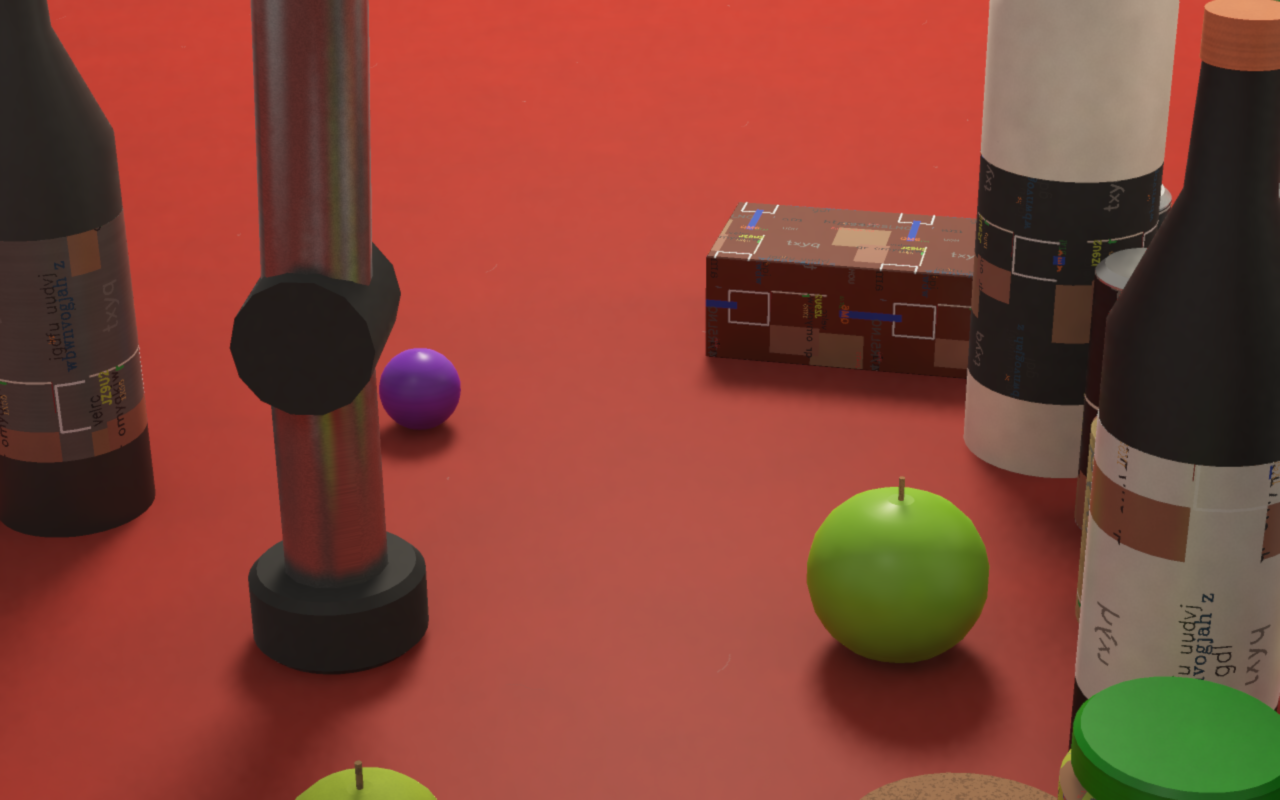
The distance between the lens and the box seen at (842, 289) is 117.1 cm.
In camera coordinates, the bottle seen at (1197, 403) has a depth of 72.9 cm.
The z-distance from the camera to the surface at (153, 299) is 129.5 cm.
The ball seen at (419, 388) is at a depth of 109.6 cm.
